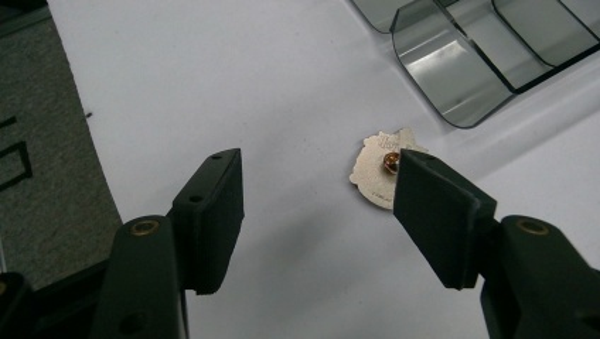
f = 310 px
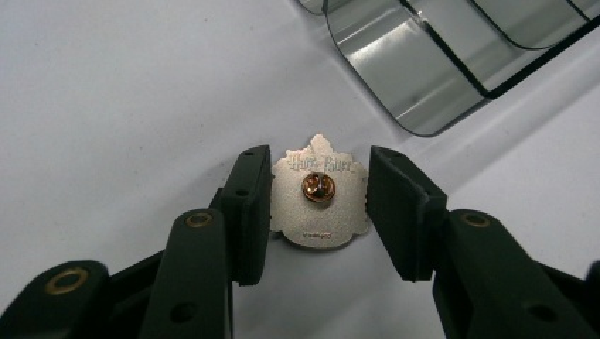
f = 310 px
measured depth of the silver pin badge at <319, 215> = 3.8 inches
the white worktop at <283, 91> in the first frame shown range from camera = 6.2 inches
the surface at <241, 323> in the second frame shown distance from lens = 4.0 inches
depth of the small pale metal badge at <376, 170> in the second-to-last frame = 5.6 inches
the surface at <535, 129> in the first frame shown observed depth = 5.7 inches
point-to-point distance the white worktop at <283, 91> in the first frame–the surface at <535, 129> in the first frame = 4.8 inches
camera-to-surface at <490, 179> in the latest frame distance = 4.5 inches
